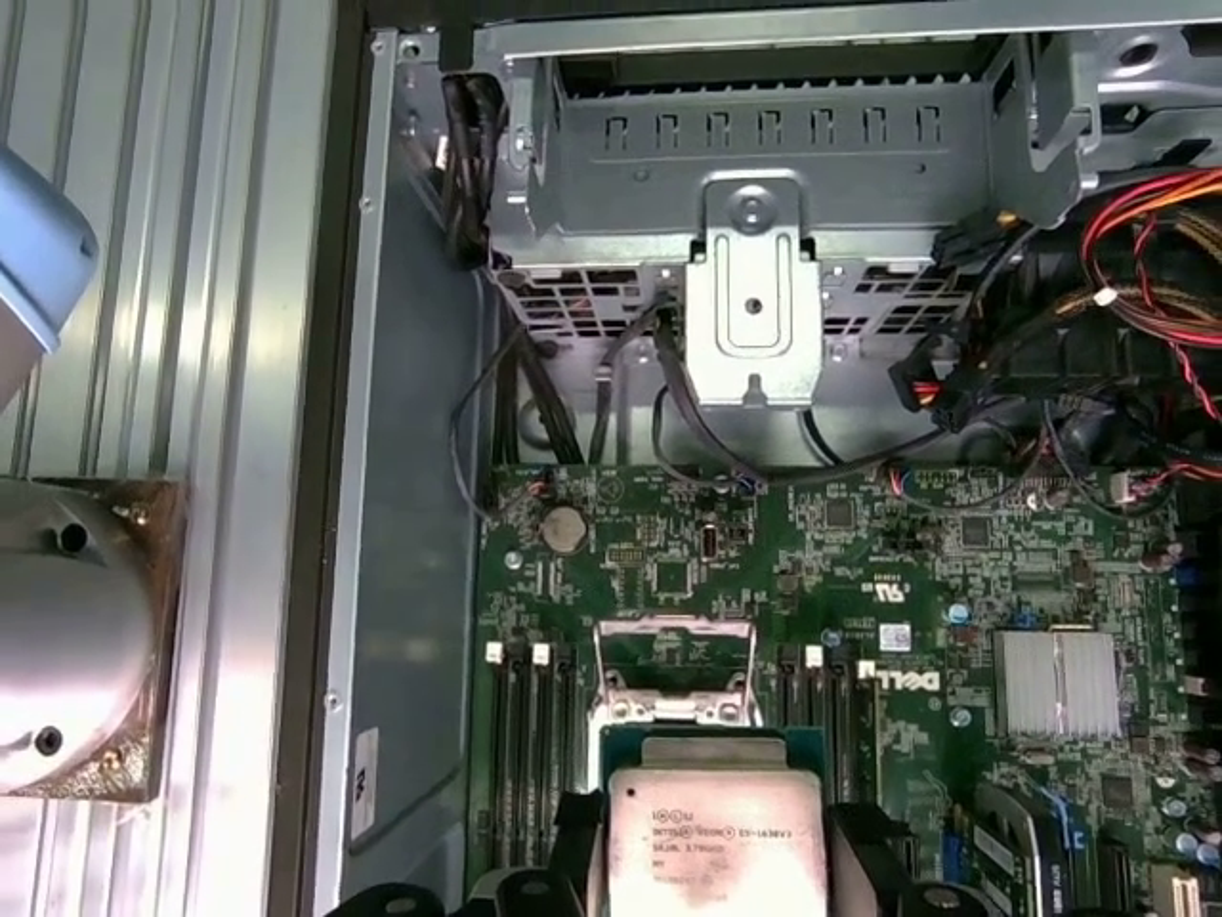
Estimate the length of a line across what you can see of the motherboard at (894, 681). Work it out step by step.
True span ≈ 30.4 cm
Edges: (476, 661), (1184, 695)
Span in the image = √((1184 − 476)² + (695 − 661)²) = 709 px
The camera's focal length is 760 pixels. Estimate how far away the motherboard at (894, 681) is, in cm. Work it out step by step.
Distance from the camera = focal length × true span / span in the image = 760 × 30.4 / 709 = 32.6 cm
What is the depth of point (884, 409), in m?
0.340
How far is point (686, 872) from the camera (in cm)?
12.9
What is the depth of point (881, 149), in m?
0.262
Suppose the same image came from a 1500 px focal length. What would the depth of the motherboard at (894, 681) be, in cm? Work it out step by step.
Distance from the camera = focal length × true span / span in the image = 1500 × 30.4 / 709 = 64.3 cm
